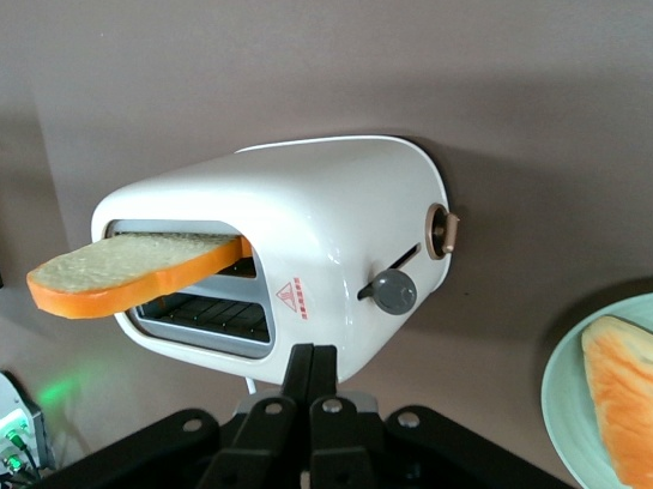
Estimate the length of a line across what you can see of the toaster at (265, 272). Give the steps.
Real size ≈ 25.9 cm
Opposite edges: (115, 316), (455, 217)
Size in the image = √((455 - 115)² + (316 - 217)²) = 354 px
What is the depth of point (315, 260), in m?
0.234
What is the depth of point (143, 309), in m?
0.341
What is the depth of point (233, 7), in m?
0.416
